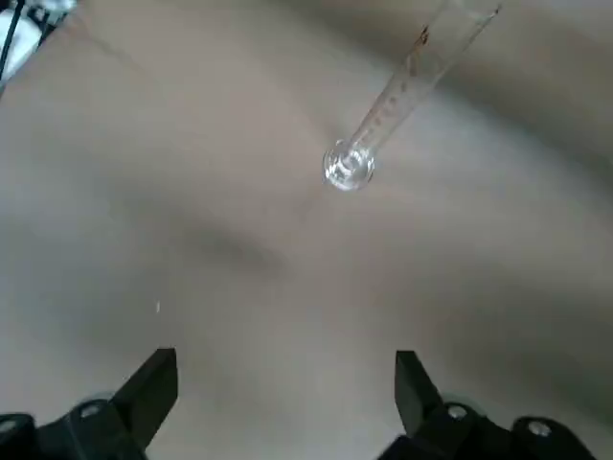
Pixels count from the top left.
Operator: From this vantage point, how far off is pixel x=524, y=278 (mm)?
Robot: Roughly 453 millimeters.
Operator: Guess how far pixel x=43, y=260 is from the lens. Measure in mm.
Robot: Roughly 350 millimeters.
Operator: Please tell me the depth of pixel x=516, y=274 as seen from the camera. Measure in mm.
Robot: Roughly 452 millimeters.
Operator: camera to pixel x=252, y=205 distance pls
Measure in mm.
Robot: Roughly 404 millimeters.
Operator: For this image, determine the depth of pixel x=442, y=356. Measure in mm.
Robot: Roughly 410 millimeters.
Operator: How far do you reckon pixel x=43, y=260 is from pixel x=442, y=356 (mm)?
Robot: Roughly 420 millimeters.
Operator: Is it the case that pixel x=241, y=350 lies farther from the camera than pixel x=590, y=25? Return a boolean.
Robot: False
